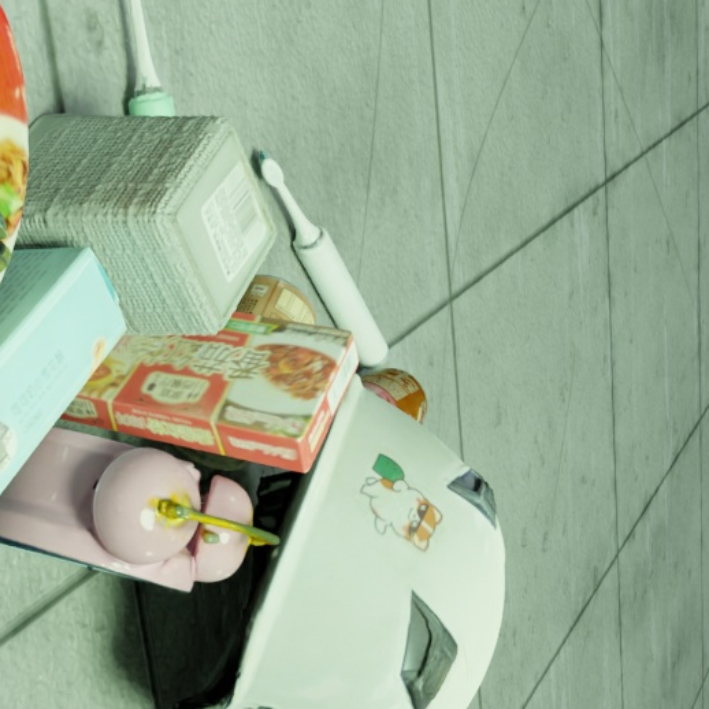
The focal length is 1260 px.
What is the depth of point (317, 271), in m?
0.876
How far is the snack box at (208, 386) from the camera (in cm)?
64.1
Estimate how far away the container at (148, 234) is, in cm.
62.0
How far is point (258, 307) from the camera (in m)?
0.744
